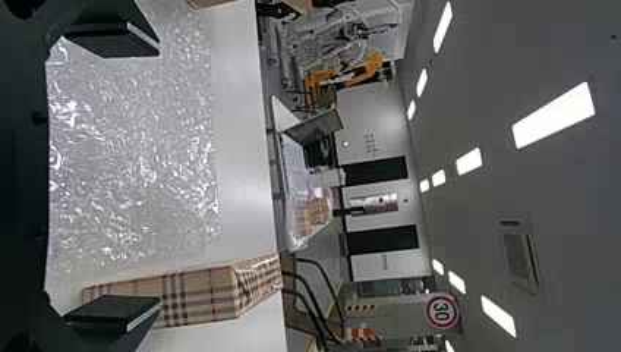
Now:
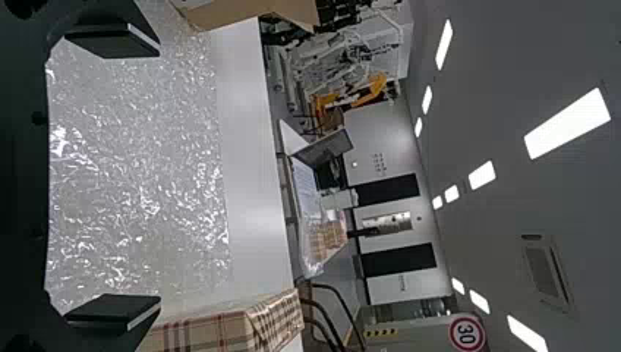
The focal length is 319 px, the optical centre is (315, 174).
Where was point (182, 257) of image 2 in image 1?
[176, 222]
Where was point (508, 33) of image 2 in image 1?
[507, 20]
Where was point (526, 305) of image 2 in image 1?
[499, 287]
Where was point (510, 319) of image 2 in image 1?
[483, 299]
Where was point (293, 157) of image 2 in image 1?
[283, 134]
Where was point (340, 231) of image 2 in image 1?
[326, 208]
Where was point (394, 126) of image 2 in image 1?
[388, 108]
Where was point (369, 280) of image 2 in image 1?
[353, 258]
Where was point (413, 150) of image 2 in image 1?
[405, 133]
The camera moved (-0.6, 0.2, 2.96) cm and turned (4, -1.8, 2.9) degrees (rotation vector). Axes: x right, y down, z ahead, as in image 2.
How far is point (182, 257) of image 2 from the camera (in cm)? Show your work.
Same point in image 1: (176, 222)
Lens distortion: small
Corrected for the turn = (176, 222) rotated by (-4, 1.8, -2.9) degrees = (189, 251)
Disparity in x = 189 - 182 = 7 px, too small to triangulate
Estimated depth ~ 26.2 cm
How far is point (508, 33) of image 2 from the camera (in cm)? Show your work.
Same point in image 1: (507, 20)
Lens distortion: small
Corrected for the turn = (507, 20) rotated by (-4, 1.8, -2.9) degrees = (507, 34)
Disparity in x = 507 - 508 = -1 px, too small to triangulate
Estimated depth ~ 343.6 cm
